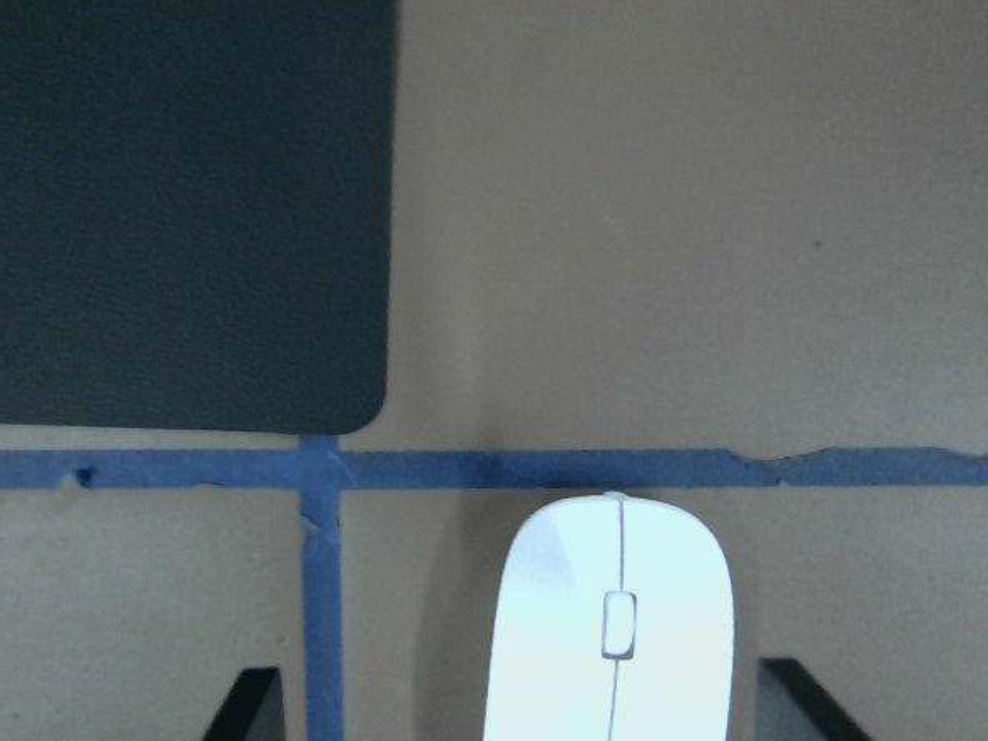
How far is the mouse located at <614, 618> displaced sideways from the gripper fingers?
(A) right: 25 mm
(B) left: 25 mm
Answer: (A)
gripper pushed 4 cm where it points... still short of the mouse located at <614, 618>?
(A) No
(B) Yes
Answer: (A)
